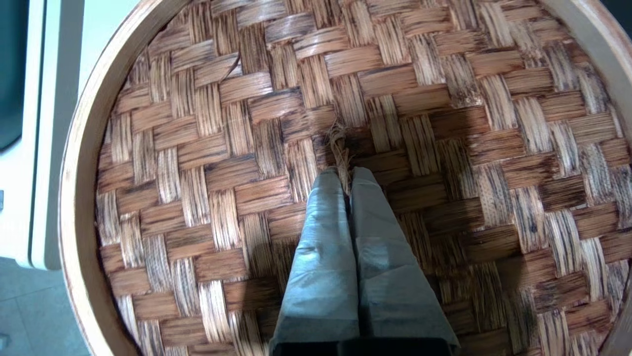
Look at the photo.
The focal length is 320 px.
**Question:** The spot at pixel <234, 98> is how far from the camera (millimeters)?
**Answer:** 163 mm

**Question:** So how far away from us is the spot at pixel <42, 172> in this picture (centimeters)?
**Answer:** 33 cm

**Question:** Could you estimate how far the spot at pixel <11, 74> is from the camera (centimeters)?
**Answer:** 32 cm

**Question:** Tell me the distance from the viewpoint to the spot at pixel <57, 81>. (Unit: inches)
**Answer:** 13 in

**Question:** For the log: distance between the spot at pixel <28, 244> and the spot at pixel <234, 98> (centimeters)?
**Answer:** 34 cm

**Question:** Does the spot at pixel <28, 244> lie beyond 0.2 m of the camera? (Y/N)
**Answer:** Y

